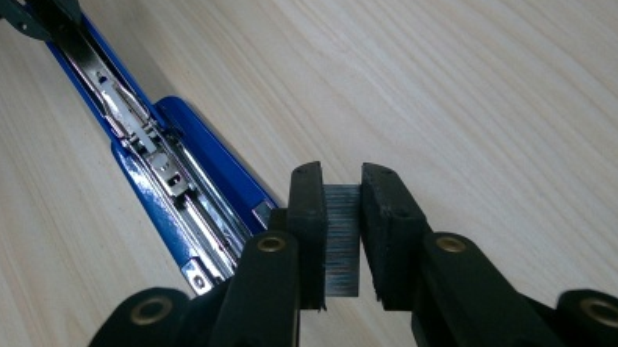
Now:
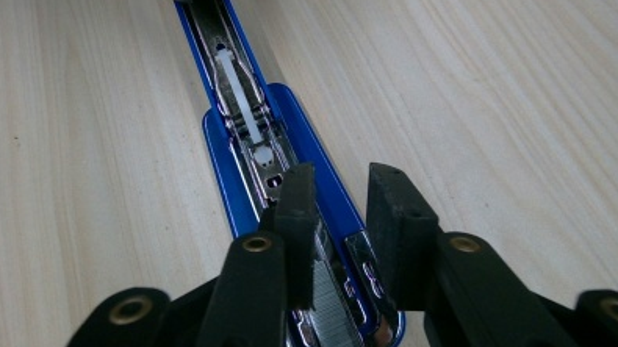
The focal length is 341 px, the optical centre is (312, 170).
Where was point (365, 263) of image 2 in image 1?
hidden
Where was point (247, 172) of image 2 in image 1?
[152, 179]
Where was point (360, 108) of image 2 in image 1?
[248, 100]
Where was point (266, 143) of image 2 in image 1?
[160, 150]
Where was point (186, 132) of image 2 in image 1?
[101, 158]
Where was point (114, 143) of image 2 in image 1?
[38, 184]
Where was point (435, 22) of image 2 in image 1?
[300, 8]
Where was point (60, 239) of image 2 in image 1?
[7, 281]
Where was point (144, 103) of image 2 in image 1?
[58, 142]
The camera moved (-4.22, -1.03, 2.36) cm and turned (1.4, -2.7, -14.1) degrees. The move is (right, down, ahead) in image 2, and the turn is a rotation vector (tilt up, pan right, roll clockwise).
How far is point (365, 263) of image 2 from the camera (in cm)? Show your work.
Same point in image 1: hidden, so can't triangulate
Depth by eye ≈ 14.2 cm
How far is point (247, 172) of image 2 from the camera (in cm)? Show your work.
Same point in image 1: (152, 179)
Lens distortion: small
With the camera's turn undone = (152, 179) rotated by (-1.4, 2.7, 14.1) degrees = (173, 150)
Disparity in x = 173 - 247 = -74 px
Pixels from centre = 173 - 312 = -139 px
Depth = (focal length × move right - pixels from centre × move ahead) / disparity = (341 × (-4.22) - (-139) × 2.36) / (-74) = (-1439.02 - (-328.04)) / (-74) = -1110.98 / (-74) = 15.0 cm
